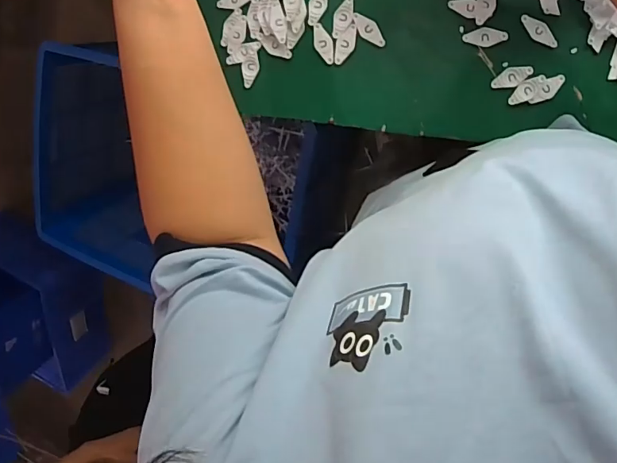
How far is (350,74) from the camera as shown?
0.593 metres

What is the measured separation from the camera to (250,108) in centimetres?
65.0

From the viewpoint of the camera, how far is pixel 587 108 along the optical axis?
0.522 metres

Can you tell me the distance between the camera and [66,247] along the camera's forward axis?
1.235 m

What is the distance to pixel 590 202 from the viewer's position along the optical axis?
22.7 cm

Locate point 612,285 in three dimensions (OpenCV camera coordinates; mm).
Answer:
(140, 31, 198)

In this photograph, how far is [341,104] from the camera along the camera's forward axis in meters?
0.609

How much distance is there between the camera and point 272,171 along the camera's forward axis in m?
1.221

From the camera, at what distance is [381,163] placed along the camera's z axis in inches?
53.52

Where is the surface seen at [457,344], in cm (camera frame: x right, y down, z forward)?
(6.7, 5.5, 21.7)

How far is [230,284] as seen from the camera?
0.323 metres

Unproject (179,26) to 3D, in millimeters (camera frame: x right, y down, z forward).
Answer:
(-100, -145, 329)
